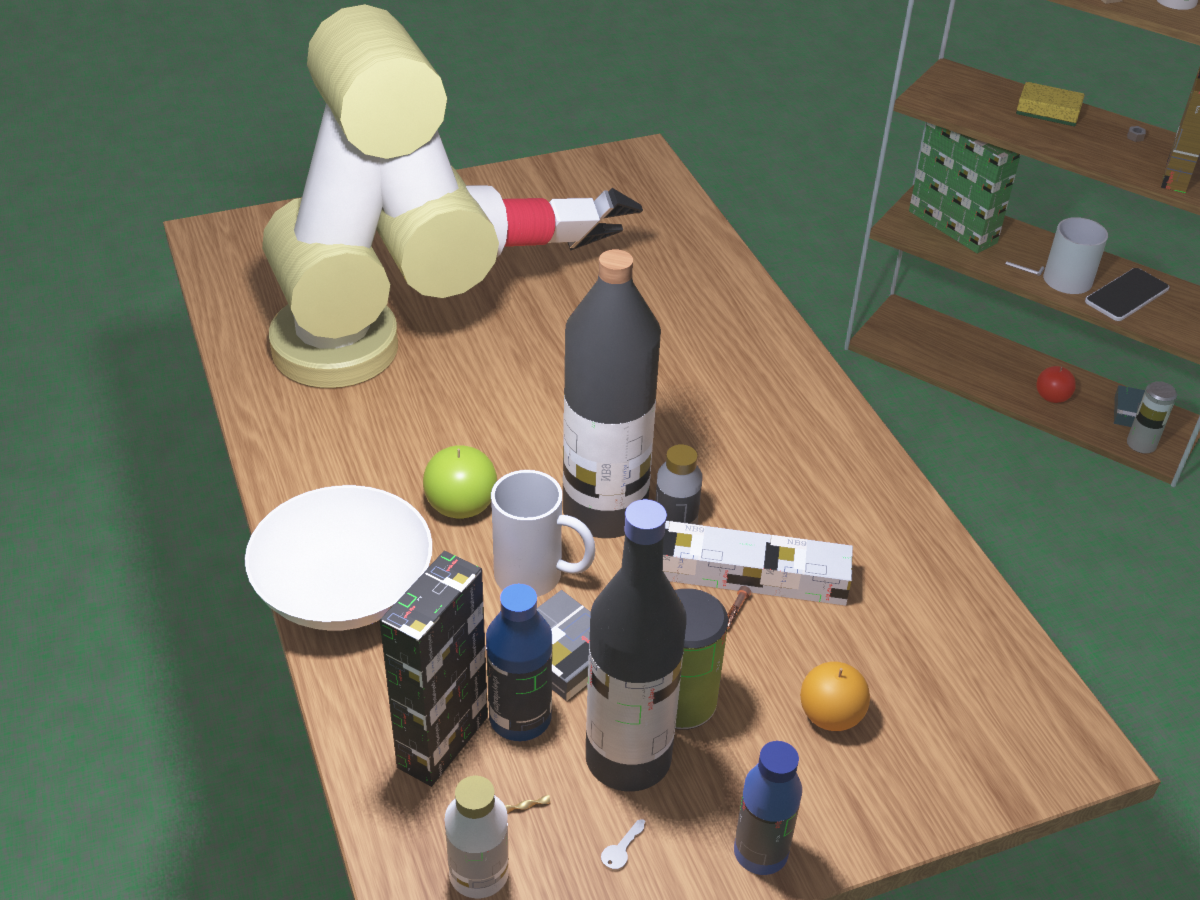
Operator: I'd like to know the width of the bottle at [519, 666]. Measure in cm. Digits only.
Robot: 5.4
